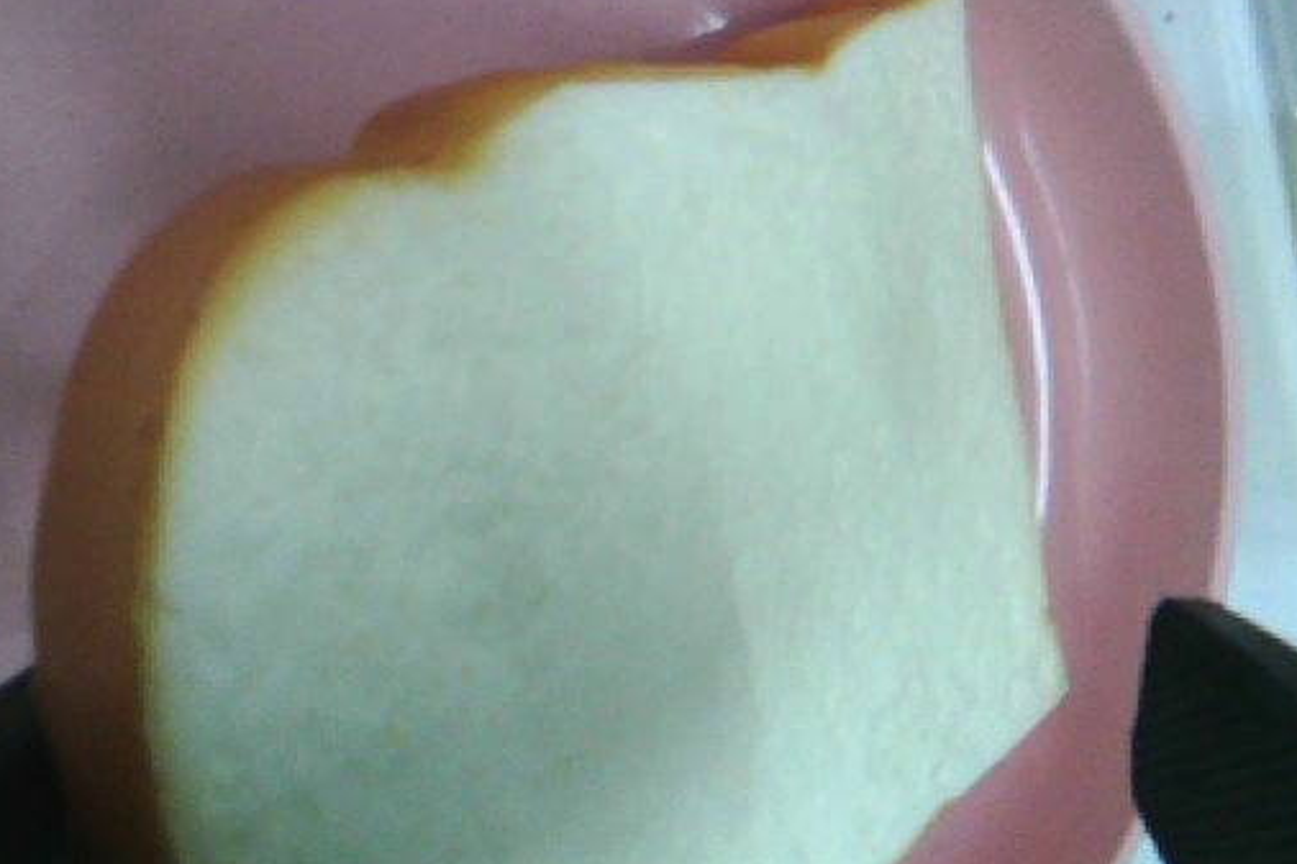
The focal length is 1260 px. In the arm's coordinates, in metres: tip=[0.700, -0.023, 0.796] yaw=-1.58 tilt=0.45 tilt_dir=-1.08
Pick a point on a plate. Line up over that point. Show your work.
Plate: pixel (111, 8)
Going straight down, the gripper lands at: (488, 533)
Offset right in the picture: about -0.044 m
Offset up in the picture: about 0.067 m
Picture right, in the arm's axes = (cos(yaw), sin(yaw)) = (cos(-1.58), sin(-1.58)) = (-0.009, -1.000)
Picture up, in the arm's axes = (-sin(yaw), cos(yaw)) = (1.000, -0.009)
Move = offset right * picture right + offset up * picture up = -0.044 * (-0.009, -1.000) + 0.067 * (1.000, -0.009) = (0.067, 0.043) m
Goal = tip + move = (0.700, -0.023) + (0.067, 0.043) = (0.767, 0.020) m
Length of the move = sqrt(0.067^2 + 0.043^2) = 0.080 m
Already lined up (within 0.02 m)? 0.080 >= 0.02, so no
